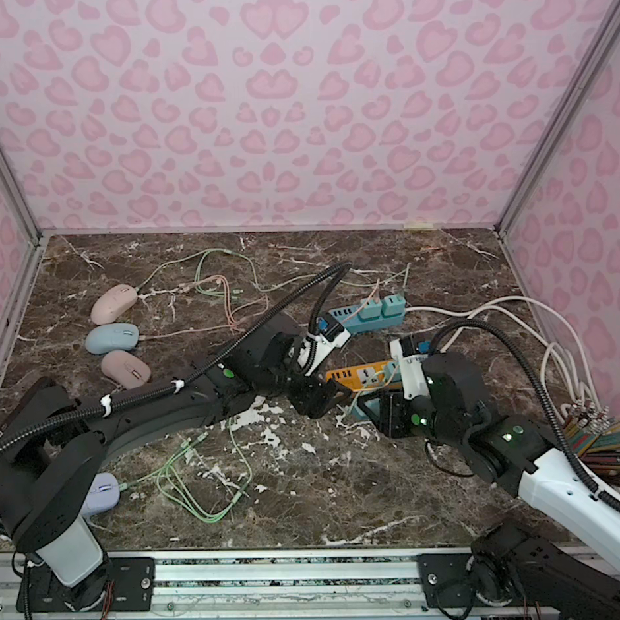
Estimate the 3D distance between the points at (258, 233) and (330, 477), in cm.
60.2
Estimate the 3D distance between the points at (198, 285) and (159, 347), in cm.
17.7
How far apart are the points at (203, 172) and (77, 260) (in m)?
0.371
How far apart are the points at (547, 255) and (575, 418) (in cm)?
51.8
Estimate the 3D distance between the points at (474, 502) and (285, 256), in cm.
62.7
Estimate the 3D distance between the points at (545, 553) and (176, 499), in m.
0.538
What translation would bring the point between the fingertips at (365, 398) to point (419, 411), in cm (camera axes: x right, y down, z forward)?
4.8, -1.3, -12.0
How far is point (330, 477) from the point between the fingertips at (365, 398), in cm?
16.1
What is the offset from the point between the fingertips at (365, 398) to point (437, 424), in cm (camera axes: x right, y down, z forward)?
6.1, -0.4, -15.0
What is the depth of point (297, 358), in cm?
73.1
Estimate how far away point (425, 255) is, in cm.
119.1
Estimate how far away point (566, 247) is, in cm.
106.2
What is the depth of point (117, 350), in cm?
100.3
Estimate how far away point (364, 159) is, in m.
1.125
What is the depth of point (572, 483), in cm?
51.8
